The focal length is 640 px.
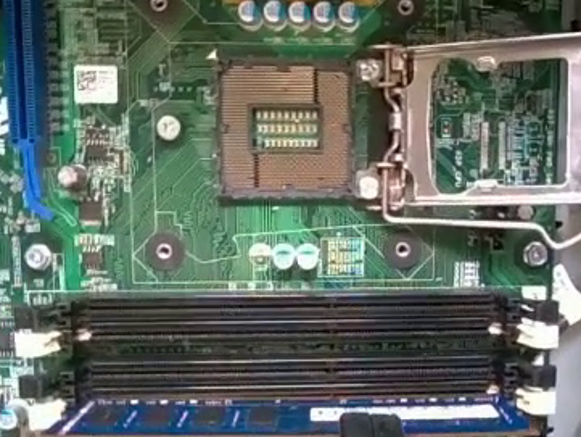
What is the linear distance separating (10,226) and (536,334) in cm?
16.3

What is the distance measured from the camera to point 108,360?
0.197 m

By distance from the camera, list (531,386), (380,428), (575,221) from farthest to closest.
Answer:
(575,221), (531,386), (380,428)

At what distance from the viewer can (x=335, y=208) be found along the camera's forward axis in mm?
200

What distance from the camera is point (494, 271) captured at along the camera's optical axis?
20.0 cm

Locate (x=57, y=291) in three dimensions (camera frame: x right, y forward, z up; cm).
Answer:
(-7.2, 20.1, -2.3)

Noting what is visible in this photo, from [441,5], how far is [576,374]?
131 mm

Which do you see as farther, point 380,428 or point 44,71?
point 44,71

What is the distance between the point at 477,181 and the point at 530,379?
0.202 ft

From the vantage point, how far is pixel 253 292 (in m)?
0.198

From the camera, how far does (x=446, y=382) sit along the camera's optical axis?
196 millimetres

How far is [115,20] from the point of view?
0.646 ft

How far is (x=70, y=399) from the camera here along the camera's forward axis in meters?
0.190

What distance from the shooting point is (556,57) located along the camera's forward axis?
0.583 ft

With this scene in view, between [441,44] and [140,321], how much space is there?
12.2 cm

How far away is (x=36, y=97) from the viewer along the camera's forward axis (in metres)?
0.190

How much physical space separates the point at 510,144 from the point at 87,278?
0.456ft

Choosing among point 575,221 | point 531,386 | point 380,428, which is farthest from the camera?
point 575,221

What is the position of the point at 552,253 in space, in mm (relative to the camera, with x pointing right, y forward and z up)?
(85, 200, -11)

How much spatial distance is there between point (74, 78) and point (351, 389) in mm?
127

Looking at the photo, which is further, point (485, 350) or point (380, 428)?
point (485, 350)

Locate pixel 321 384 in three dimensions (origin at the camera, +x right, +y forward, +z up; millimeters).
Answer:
(10, 196, -52)

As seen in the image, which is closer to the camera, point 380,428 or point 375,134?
point 380,428
